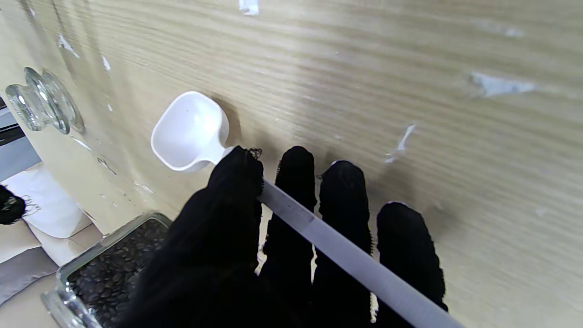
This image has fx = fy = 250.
Can you see whether point (x=398, y=129) or point (x=463, y=24) is farther from the camera?
point (x=398, y=129)
Range to point (x=258, y=57)? (Unit: inches) A rough figure will do. Digits only.
5
Has point (x=531, y=309) got more than 2 inches of space between it and the camera? Return a boolean.
True
Straight-line distance, point (x=398, y=129) to point (x=432, y=57)? (Unit: inches) A rough figure will do. Digits only.
1
Depth of point (x=432, y=57) from the viewer? (Unit: inches) A rough figure will do. Digits only.
3
Tell me if point (x=485, y=230) is nearer to the camera than 7 inches. Return a boolean.
True
So how far away from us is point (x=50, y=240) in this picture? (Unit: inches) A rough figure will do. Digits only.
30
How long would a straight line from point (x=485, y=230) to point (x=50, y=240) be? (Unit: inches) A rough figure will do. Digits only.
41
